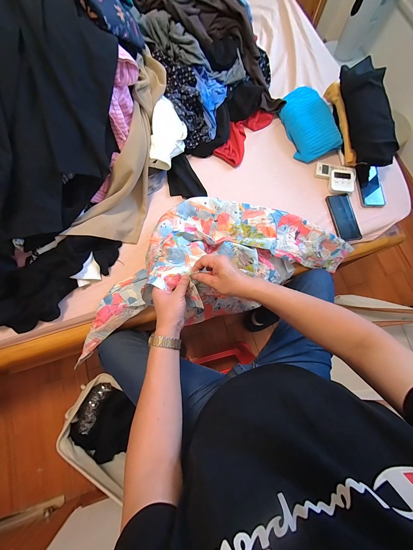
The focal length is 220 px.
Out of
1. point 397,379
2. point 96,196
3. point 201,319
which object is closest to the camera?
point 397,379

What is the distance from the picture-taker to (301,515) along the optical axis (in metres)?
0.200

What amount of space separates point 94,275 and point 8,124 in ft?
1.196

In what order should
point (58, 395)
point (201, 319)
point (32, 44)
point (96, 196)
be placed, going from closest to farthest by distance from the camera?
point (32, 44) → point (96, 196) → point (201, 319) → point (58, 395)

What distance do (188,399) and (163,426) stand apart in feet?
0.567

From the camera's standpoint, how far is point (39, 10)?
0.408 m

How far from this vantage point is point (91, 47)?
0.456m

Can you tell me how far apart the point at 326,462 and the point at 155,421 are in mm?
258

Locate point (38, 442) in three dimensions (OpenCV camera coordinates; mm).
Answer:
(-735, 733, 968)

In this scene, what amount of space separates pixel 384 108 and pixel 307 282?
586 millimetres

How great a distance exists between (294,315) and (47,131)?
627 millimetres

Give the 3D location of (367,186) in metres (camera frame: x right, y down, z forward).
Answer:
(0.556, -0.307, 0.767)

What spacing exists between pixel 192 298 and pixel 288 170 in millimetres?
582

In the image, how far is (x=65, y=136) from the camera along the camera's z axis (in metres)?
0.484

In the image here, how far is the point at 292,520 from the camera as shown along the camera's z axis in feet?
0.655

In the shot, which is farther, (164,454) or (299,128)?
(299,128)

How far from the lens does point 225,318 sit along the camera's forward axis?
1.119m

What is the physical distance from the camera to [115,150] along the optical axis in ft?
1.931

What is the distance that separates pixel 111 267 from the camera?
657 millimetres

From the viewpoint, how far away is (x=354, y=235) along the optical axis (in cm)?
70.2

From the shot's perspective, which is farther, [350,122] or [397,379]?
[350,122]

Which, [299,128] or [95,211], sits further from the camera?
[299,128]

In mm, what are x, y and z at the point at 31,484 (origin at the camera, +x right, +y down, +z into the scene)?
(-723, 865, 917)
